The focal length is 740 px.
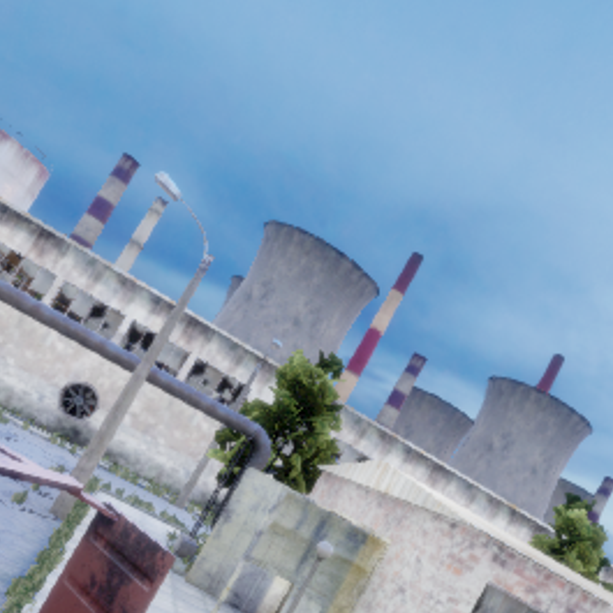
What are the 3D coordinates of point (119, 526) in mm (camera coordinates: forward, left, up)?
(6920, 1729, -2080)

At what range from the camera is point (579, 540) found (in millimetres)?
30302

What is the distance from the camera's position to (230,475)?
1122 inches

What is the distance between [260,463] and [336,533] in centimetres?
1069

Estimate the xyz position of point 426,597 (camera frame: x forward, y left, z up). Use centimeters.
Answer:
(1284, -222, -541)

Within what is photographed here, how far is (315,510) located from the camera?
52.4 feet

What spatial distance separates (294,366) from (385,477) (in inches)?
454

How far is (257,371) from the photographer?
41.8 m

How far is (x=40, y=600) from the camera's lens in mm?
13725

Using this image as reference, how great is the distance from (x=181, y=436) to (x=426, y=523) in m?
31.9

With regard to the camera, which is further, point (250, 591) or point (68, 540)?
point (250, 591)

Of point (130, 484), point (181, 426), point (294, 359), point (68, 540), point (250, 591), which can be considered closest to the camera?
point (68, 540)

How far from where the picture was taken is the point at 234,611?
824 inches

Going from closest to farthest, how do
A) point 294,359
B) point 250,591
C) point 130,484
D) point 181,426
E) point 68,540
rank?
point 68,540
point 250,591
point 294,359
point 130,484
point 181,426

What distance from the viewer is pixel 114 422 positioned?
890 inches

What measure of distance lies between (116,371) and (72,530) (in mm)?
25844

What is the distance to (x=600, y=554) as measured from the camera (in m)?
31.2

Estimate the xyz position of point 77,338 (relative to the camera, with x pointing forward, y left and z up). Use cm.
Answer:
(2588, 736, -133)

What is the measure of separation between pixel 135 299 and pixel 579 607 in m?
36.3

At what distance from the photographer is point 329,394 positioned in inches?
1168

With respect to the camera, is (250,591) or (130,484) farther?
(130,484)

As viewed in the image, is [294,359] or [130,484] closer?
[294,359]

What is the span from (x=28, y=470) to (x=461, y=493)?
4464 cm
